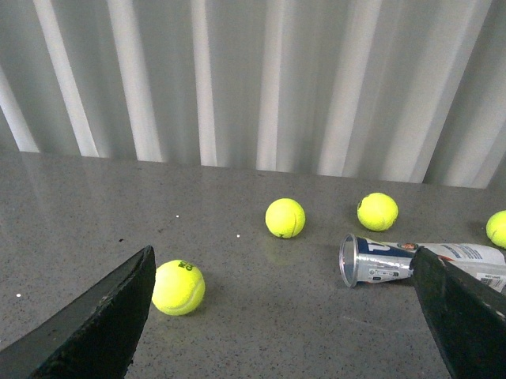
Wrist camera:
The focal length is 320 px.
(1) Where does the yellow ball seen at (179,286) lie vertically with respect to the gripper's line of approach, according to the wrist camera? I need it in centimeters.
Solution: down: 20.6 centimeters
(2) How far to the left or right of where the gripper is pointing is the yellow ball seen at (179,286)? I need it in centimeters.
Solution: left: 9.3 centimeters
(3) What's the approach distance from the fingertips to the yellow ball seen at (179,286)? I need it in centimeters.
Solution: 18.6 centimeters
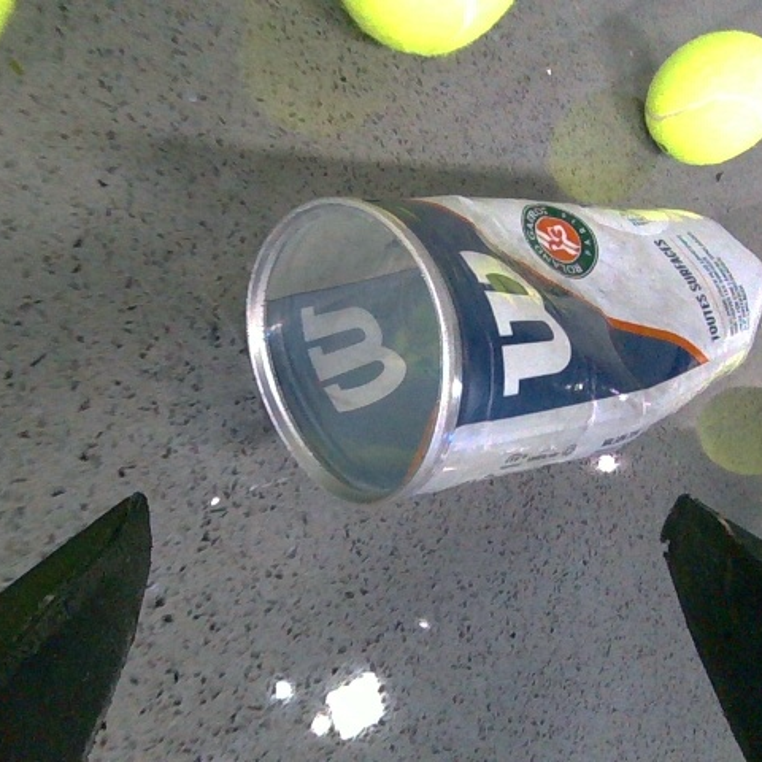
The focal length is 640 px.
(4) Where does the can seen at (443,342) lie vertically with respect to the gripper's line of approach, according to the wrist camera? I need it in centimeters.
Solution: up: 1.3 centimeters
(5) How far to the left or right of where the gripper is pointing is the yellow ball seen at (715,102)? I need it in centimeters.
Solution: right: 18.5 centimeters
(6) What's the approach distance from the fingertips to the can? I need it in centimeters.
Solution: 4.0 centimeters
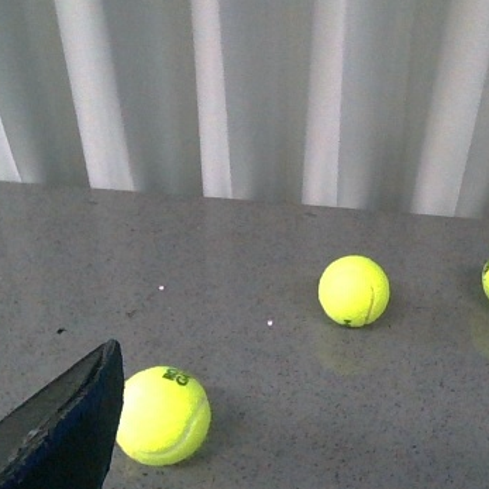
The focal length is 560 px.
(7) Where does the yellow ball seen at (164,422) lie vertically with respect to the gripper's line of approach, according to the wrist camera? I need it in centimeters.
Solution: down: 20.9 centimeters
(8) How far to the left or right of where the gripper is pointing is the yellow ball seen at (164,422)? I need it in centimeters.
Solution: left: 9.4 centimeters
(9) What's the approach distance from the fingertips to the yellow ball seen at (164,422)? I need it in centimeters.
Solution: 18.0 centimeters
